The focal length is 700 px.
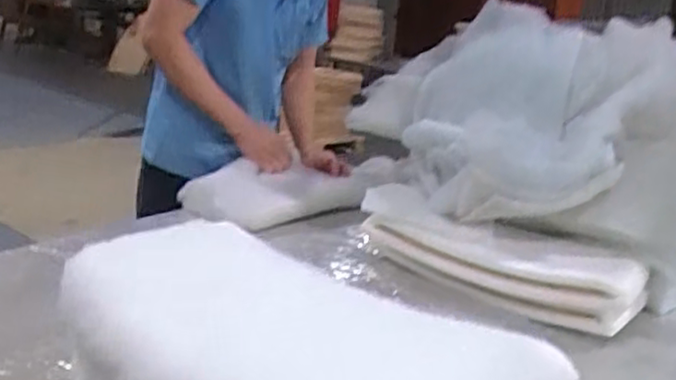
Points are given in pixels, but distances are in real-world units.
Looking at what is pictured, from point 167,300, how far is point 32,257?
59.5cm

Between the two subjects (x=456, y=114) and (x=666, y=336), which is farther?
(x=456, y=114)

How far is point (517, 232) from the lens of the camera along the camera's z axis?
1.19 m

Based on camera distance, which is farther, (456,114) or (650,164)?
(456,114)

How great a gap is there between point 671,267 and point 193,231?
2.577 ft

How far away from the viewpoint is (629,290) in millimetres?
1045

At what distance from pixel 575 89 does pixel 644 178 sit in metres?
0.18

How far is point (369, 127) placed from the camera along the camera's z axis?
146.4 centimetres

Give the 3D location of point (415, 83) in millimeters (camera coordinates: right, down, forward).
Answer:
(154, -211, 1381)

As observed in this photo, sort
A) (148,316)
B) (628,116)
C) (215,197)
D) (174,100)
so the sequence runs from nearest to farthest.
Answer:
(148,316)
(628,116)
(215,197)
(174,100)

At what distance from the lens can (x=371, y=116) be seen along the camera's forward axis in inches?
56.95

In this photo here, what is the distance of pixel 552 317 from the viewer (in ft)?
3.59

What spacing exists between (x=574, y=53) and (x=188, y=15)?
2.552 ft

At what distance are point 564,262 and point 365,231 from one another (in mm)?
365

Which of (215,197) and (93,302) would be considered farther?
(215,197)

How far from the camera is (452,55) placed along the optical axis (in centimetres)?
136.1

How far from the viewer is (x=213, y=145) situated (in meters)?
1.61

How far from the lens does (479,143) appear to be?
113.2 cm

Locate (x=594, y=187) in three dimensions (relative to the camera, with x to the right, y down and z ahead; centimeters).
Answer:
(40.3, -0.4, 109.3)

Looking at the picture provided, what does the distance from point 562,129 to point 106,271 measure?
2.504 ft

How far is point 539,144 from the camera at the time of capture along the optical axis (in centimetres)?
112.0

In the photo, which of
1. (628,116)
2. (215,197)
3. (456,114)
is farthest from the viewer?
(215,197)

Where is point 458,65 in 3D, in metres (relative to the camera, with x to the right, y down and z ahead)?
(0.230, -0.238, 1.328)
